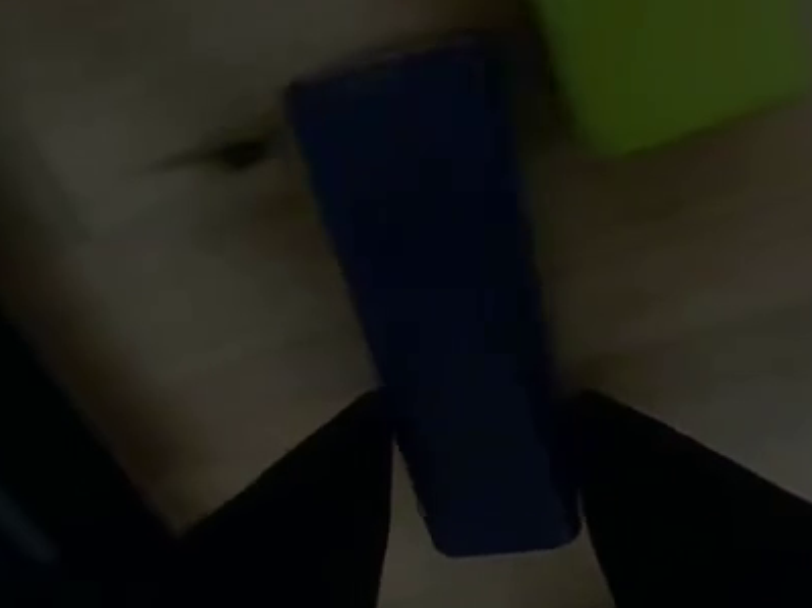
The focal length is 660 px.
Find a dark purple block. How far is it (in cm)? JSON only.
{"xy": [430, 236], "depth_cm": 8.1}
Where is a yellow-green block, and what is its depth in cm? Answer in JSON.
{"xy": [662, 23], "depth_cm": 6.3}
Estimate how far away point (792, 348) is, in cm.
9.6
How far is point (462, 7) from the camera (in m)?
0.079
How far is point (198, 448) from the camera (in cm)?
12.0
